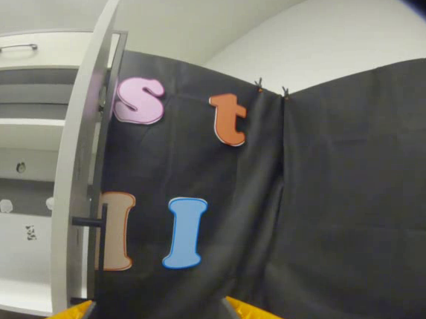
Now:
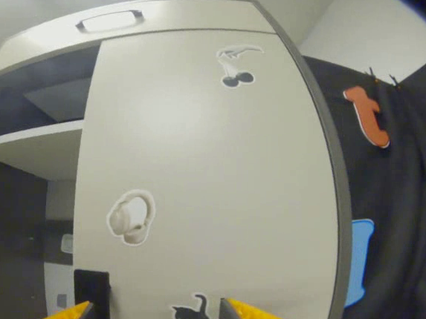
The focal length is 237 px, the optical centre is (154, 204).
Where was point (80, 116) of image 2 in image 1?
out of view
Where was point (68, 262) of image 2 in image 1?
out of view
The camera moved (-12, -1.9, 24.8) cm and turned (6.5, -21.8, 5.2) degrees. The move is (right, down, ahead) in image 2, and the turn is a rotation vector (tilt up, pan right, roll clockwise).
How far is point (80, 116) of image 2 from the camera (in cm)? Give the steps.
In image 1: out of view, so can't triangulate
Depth: about 50.7 cm
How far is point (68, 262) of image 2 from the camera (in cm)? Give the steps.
In image 1: out of view, so can't triangulate
Depth: about 49.3 cm
